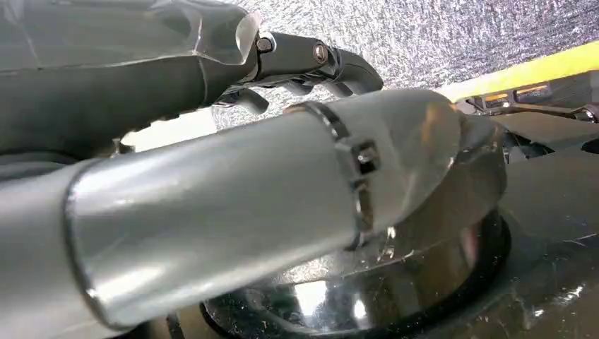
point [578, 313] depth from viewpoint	95 millimetres
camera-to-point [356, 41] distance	888 millimetres
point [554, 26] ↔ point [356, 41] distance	462 millimetres
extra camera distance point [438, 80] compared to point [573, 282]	666 millimetres
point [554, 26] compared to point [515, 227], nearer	Point [515, 227]
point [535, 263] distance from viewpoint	101 millimetres
